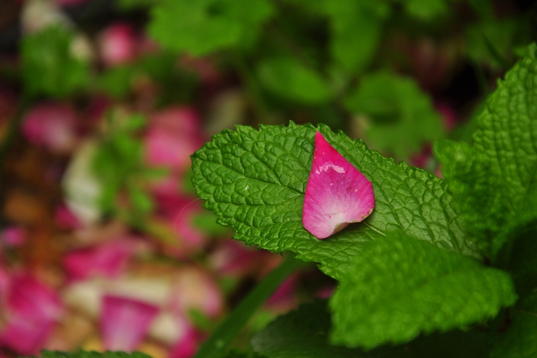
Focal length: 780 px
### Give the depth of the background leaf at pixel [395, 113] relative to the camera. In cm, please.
Roughly 22.4 centimeters.

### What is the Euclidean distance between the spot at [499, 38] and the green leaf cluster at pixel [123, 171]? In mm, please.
Close to 117 millimeters.

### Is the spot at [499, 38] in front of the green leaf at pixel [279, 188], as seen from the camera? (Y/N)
N

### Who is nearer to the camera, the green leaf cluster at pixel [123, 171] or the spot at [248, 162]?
Looks like the spot at [248, 162].

